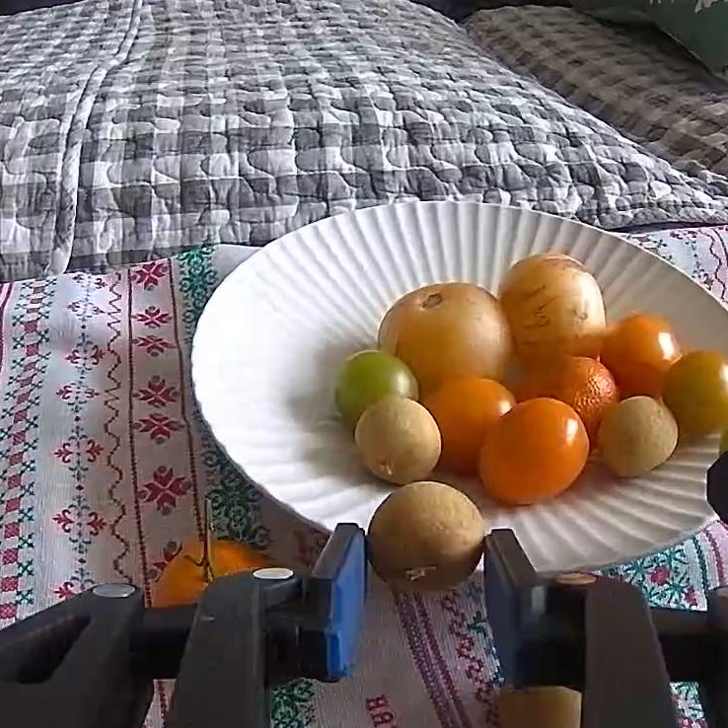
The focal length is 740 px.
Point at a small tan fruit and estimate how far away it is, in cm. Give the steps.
Pixel: (425, 534)
Endpoints: (426, 481), (426, 589)
Apparent size = 589 - 481 = 108 px
Actual size ≈ 2.3 cm
Depth = focal length × actual size / apparent size = 740 × 2.3 / 108 = 15.8 cm
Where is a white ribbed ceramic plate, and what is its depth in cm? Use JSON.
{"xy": [305, 302], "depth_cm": 29.8}
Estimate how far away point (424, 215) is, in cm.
34.1
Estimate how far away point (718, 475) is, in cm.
16.3
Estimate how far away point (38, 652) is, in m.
0.079
